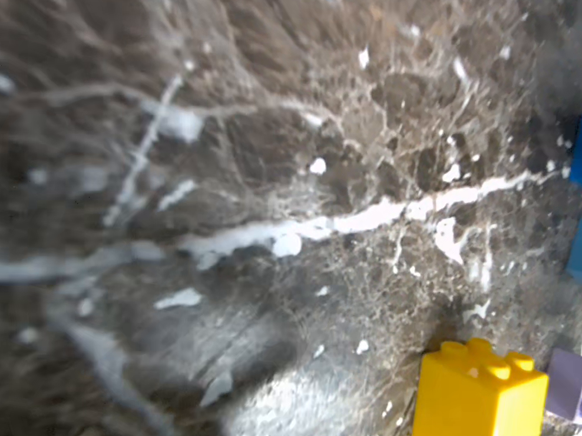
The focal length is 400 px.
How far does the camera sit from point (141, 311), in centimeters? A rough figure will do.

9

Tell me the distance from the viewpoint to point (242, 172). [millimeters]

95

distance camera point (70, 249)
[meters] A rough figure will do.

0.08

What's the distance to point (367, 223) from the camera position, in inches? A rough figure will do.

5

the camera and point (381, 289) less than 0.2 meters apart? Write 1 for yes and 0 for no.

1

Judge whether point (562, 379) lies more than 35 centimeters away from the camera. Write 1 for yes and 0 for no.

0

